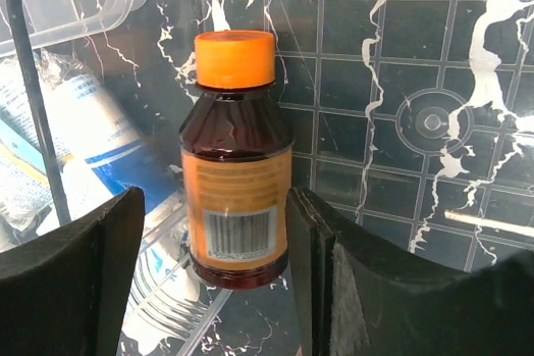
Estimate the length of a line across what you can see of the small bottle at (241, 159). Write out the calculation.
Real size: about 4.0 cm
Endpoints: (182, 159), (290, 159)
Size in pixels = 290 - 182 = 108 px
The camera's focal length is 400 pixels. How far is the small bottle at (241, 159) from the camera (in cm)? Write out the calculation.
Depth = focal length * real size / size in pixels = 400 * 4.0 / 108 = 14.8 cm
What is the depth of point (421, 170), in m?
0.155
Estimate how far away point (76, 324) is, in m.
0.081
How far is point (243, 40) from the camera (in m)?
0.133
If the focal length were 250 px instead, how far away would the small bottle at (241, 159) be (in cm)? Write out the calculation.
Depth = focal length * real size / size in pixels = 250 * 4.0 / 108 = 9.3 cm
